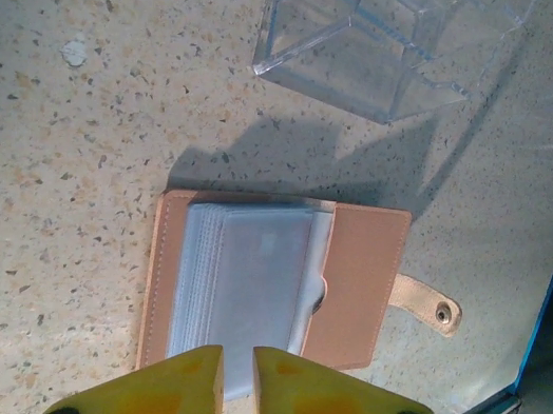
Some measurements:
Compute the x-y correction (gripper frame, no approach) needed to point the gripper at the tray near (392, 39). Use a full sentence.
Move the gripper 83 millimeters to the right and 58 millimeters up.

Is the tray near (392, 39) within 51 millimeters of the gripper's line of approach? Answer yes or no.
no

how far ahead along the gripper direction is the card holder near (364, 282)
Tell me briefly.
That'd be 130 millimeters.

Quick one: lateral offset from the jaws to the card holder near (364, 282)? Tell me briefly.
It comes to 74 millimeters to the right.

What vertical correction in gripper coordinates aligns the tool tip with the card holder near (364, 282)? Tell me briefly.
Shift 70 millimeters down.

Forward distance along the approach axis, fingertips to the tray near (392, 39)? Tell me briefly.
Roughly 178 millimeters ahead of the tips.

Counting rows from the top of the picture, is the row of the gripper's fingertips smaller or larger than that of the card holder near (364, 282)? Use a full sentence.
The row number is larger for the gripper's fingertips.

